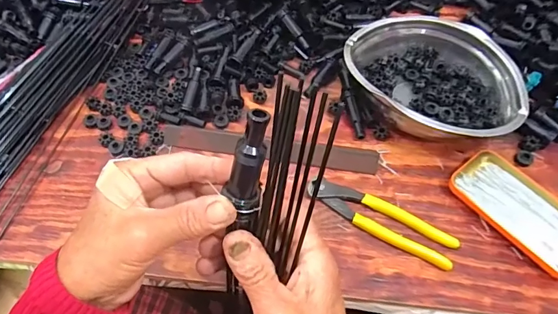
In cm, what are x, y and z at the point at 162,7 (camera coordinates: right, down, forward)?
(-18.9, -24.3, 64.3)

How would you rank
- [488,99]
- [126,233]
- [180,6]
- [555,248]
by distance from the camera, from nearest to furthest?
[126,233], [555,248], [488,99], [180,6]

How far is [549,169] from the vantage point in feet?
1.820

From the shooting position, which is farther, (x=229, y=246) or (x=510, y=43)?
(x=510, y=43)

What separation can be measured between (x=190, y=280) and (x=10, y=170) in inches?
10.40

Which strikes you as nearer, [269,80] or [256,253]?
[256,253]

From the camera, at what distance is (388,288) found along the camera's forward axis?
1.493ft

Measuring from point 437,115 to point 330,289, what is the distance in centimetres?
37.5

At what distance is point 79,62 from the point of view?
553 mm

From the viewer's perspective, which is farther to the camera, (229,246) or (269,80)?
(269,80)

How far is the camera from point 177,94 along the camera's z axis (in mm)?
553

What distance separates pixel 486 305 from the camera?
0.459m

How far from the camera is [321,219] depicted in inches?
19.23

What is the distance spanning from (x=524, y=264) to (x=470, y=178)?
0.104 metres

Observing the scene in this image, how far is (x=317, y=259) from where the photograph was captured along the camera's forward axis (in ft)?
0.885

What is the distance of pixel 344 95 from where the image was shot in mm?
568

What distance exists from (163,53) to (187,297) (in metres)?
0.355

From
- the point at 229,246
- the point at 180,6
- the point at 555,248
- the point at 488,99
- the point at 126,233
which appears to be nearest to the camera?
the point at 126,233

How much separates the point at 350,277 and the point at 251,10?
0.417 meters

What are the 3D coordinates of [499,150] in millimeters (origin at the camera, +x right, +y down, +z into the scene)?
(272, -10, 558)

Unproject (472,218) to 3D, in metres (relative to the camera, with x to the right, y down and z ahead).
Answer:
(0.215, 0.069, 0.506)

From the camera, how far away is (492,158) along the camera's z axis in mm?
536

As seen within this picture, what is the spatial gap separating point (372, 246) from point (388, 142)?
0.142 m
